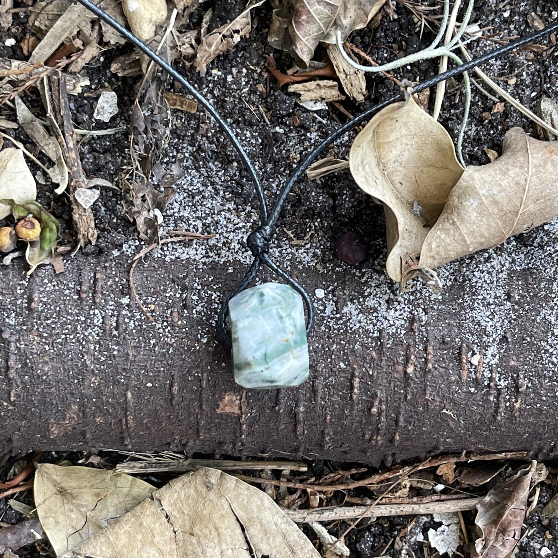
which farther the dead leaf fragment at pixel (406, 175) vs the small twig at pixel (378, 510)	The small twig.
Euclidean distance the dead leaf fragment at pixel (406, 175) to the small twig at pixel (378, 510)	94 mm.
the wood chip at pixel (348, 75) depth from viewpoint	206 mm.
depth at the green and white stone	187 mm.
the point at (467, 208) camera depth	189 mm.
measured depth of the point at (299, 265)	203 mm.
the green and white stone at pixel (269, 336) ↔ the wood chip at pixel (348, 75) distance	68 mm.
